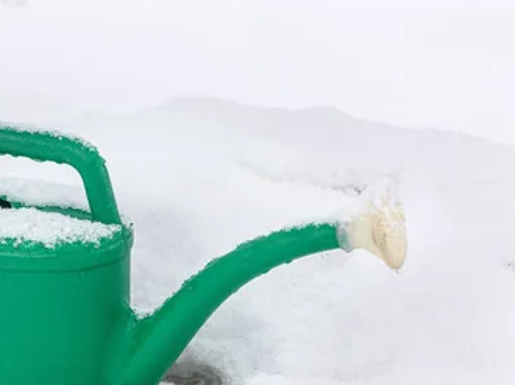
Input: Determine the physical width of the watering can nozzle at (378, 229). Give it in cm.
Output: roughly 6.3 centimetres
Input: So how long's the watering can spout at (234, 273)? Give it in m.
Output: roughly 0.332 metres
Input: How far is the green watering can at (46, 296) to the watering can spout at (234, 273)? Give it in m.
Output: roughly 0.192 metres
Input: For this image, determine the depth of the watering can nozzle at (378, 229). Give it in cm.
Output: roughly 179.1 centimetres
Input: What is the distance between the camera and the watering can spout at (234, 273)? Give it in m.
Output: roughly 1.883 metres
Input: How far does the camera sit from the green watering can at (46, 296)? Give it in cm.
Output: roughly 190.7 centimetres
